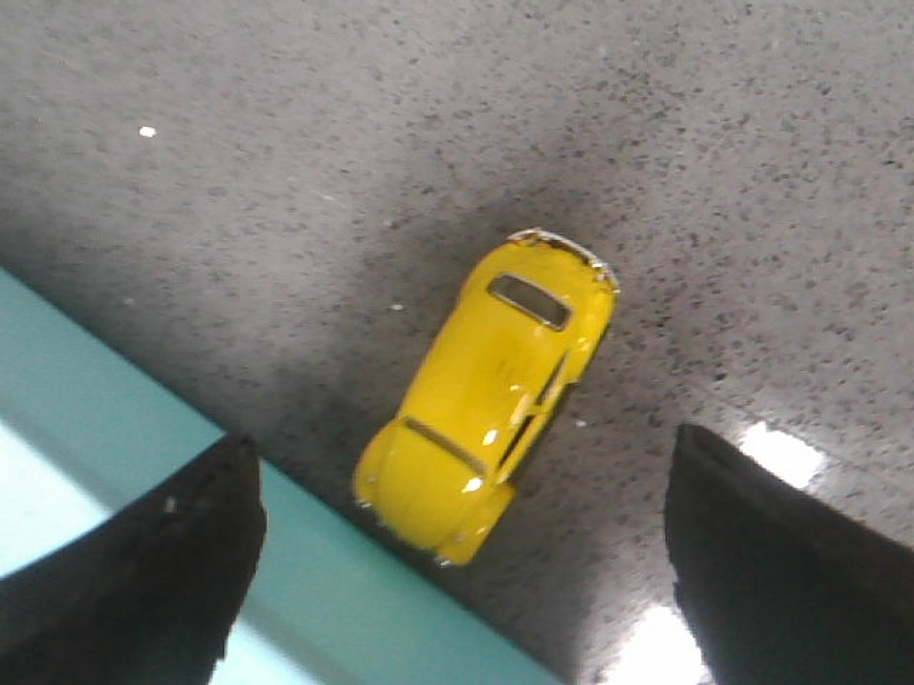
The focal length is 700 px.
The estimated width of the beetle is 0.042 m.
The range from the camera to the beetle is 0.197 m.
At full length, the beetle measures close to 0.106 m.
